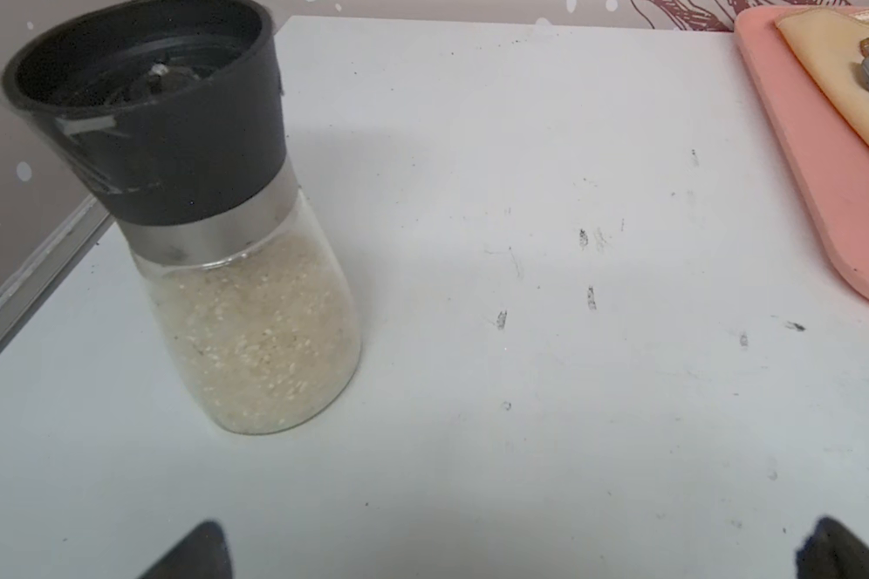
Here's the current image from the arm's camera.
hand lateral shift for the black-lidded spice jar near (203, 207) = left 3.2 in
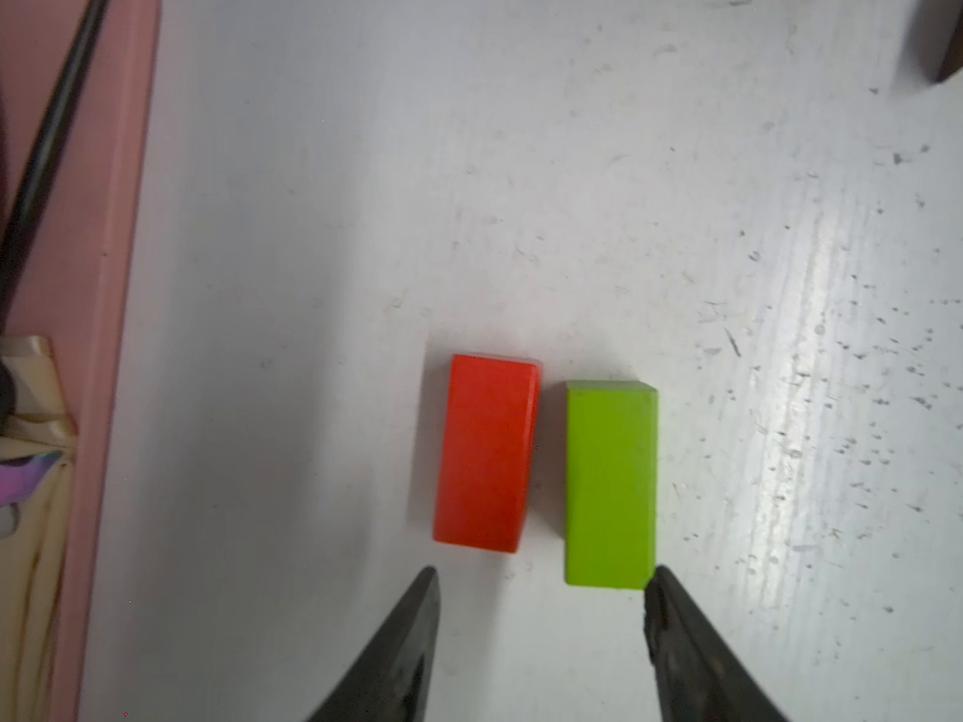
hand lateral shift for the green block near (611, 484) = right 0.9 in
